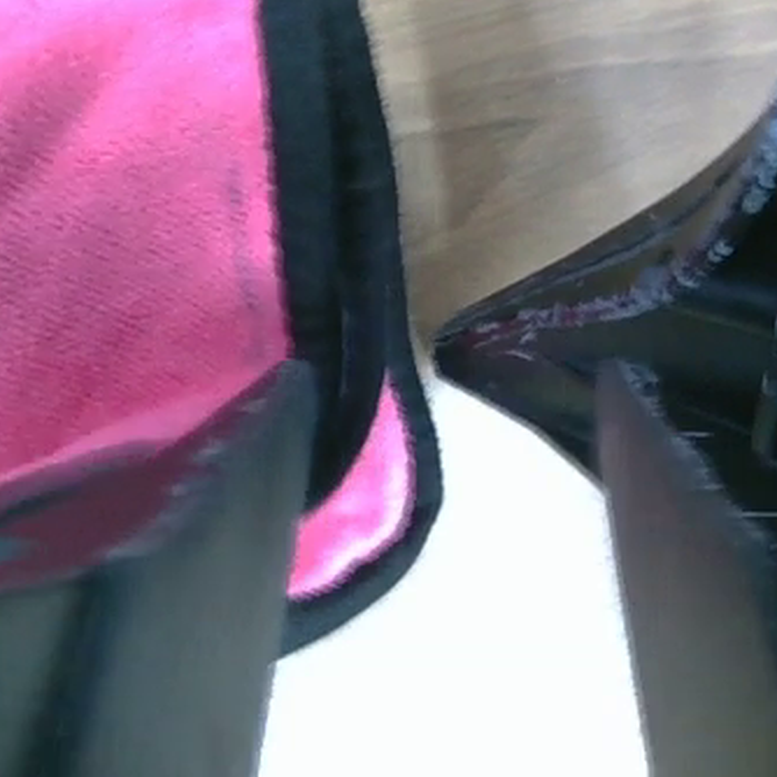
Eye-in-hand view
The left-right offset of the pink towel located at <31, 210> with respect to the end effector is 7.1 centimeters to the left.
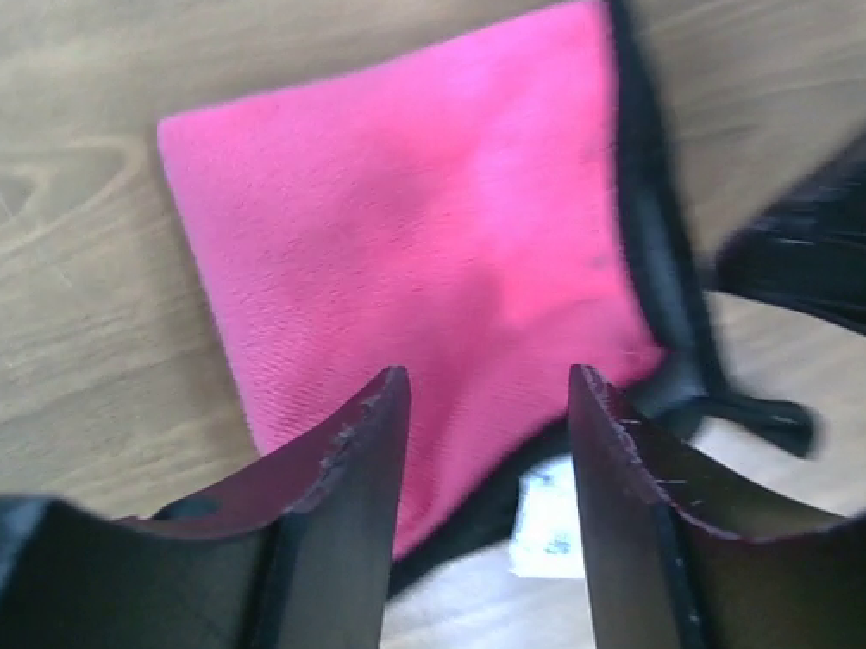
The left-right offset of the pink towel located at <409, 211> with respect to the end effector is 2.3 centimeters to the left.
